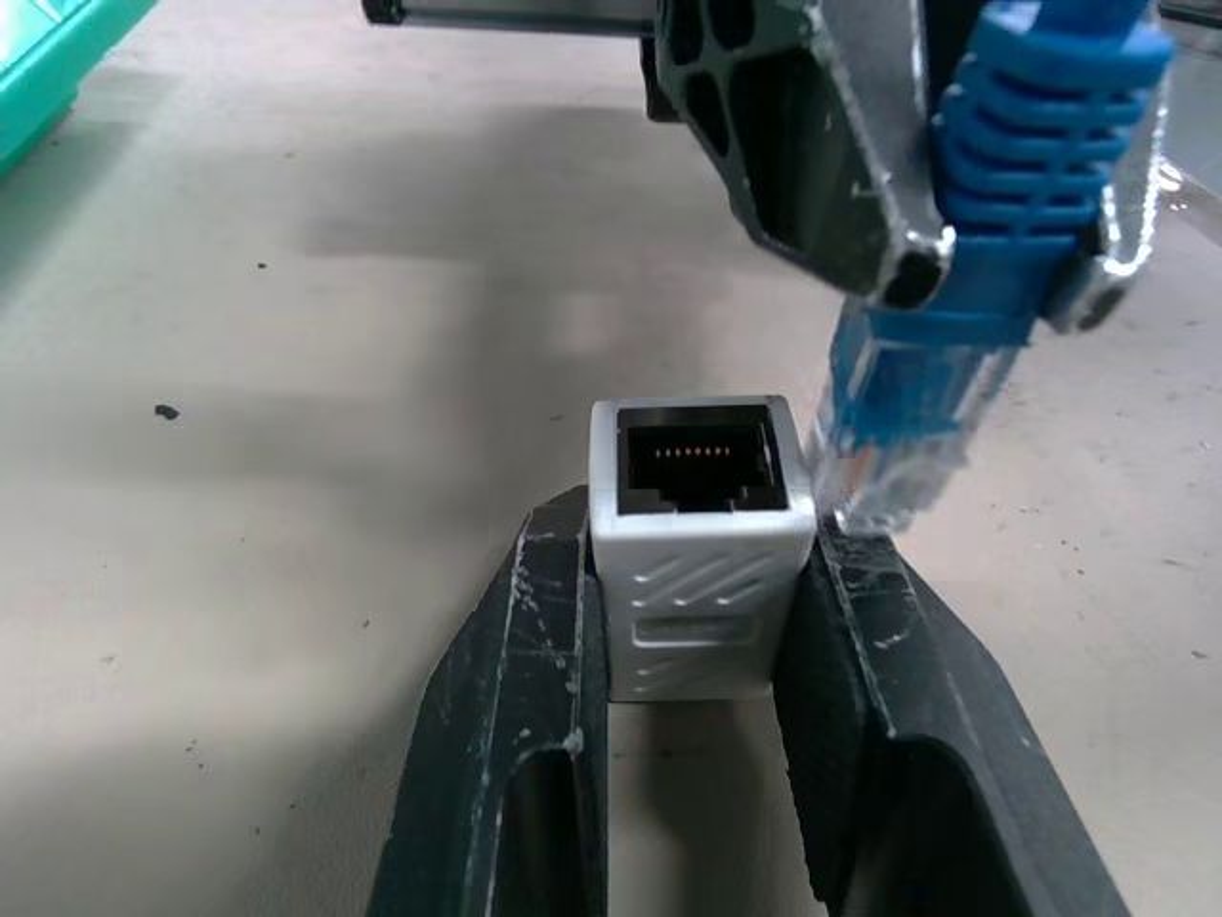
Input: Need to know how long the white coupler is before moving on.
(1) 2.3cm (2) 3.5cm
Output: 2
Input: Grasp planning: width of the white coupler?
Output: 2.1cm
